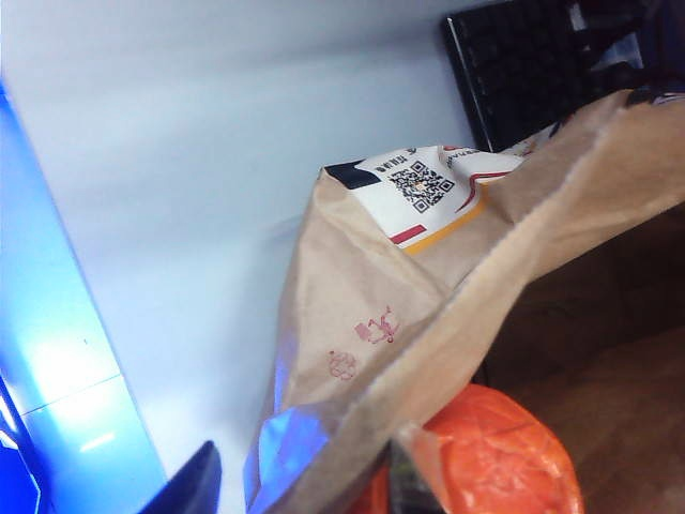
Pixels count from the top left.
Looking at this photo, what's the depth of the keyboard at (535, 63), in inches?
Answer:
16.0 inches
Looking at this photo, what's the depth of pixel (294, 157), in inches?
Answer:
13.2 inches
Looking at this photo, what's the depth of pixel (122, 220), in inches?
Answer:
11.0 inches
Looking at this photo, what's the depth of pixel (458, 102), in inches?
Answer:
16.2 inches
